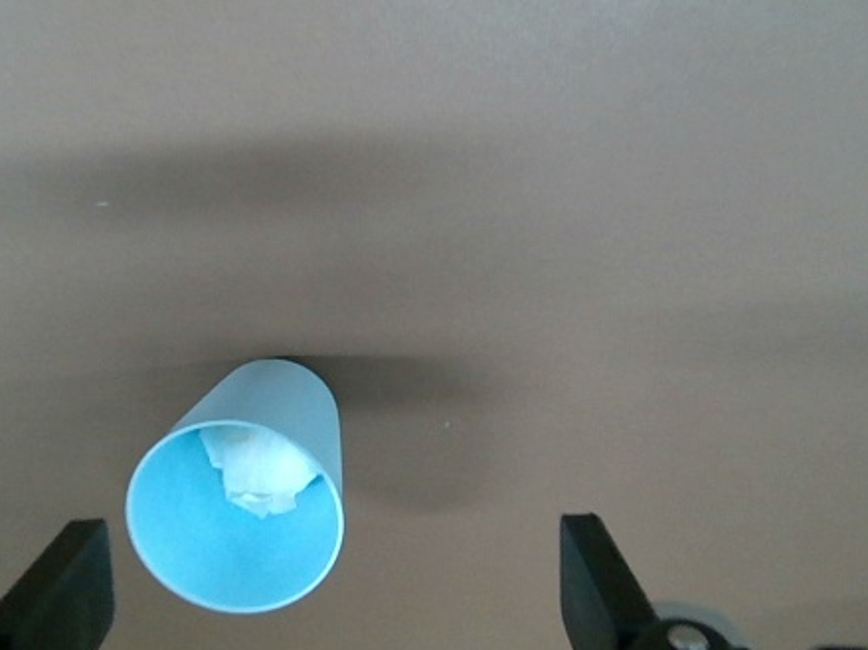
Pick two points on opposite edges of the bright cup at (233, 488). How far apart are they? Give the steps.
Actual span ≈ 9.0 cm
Opposite edges: (229, 373), (239, 614)
Apparent span = sqrt((239 - 229)^2 + (614 - 373)^2) = 241 px
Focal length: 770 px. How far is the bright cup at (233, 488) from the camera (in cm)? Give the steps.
Distance = focal length * actual span / apparent span = 770 * 9.0 / 241 = 28.8 cm
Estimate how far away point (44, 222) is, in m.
0.325
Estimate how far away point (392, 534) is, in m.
0.354
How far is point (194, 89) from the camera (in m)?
0.307
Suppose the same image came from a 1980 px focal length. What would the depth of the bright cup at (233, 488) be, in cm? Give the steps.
Distance = focal length * actual span / apparent span = 1980 * 9.0 / 241 = 73.9 cm
